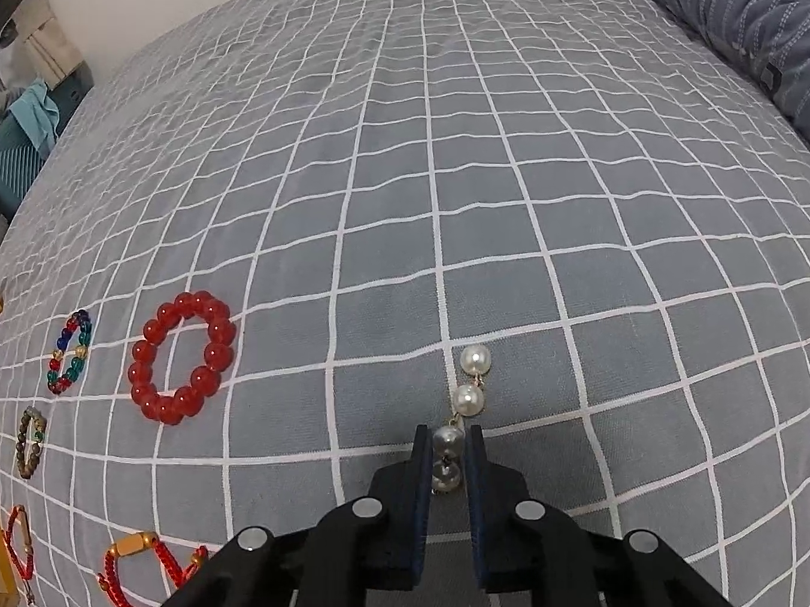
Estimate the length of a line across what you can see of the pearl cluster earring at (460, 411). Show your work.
Real span ≈ 5.8 cm
Opposite edges: (436, 493), (481, 345)
Span in pixels = sqrt((481 - 436)^2 + (493 - 345)^2) = 155 px
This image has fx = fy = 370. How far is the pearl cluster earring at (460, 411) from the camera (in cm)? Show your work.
Depth = focal length * real span / span in pixels = 370 * 5.8 / 155 = 13.8 cm
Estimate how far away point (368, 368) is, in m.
0.144
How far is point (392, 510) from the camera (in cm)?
7.6
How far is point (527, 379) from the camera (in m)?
0.139
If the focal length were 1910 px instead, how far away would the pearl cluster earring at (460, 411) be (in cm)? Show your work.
Depth = focal length * real span / span in pixels = 1910 * 5.8 / 155 = 71.5 cm
